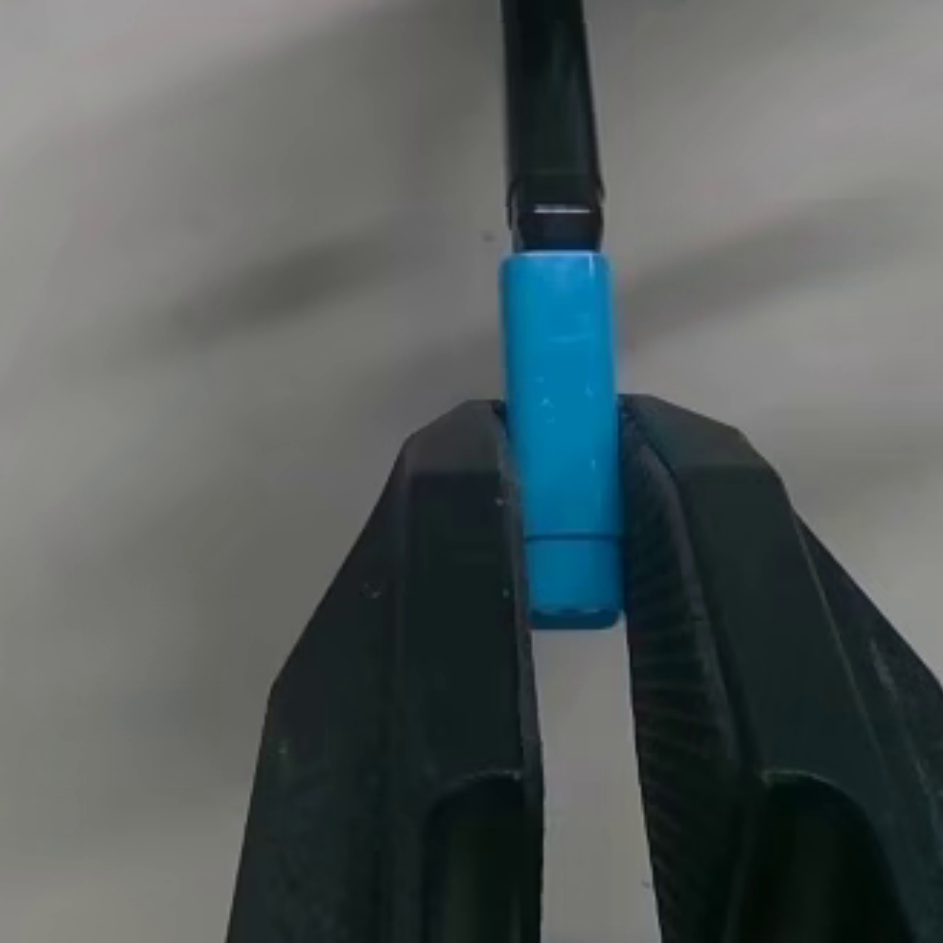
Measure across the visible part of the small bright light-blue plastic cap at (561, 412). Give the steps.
Physical size: about 3.2 cm
Edge pixels: (555, 250), (570, 626)
Size in the image = sqrt((570 - 555)^2 + (626 - 250)^2) = 376 px
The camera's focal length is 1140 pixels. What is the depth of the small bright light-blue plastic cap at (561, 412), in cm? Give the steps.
Depth = focal length * physical size / size in the image = 1140 * 3.2 / 376 = 9.7 cm
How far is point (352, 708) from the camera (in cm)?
6.6
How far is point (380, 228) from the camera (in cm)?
21.6
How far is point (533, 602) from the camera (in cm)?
9.1
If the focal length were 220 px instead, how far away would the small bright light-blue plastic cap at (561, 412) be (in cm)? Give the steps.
Depth = focal length * physical size / size in the image = 220 * 3.2 / 376 = 1.9 cm
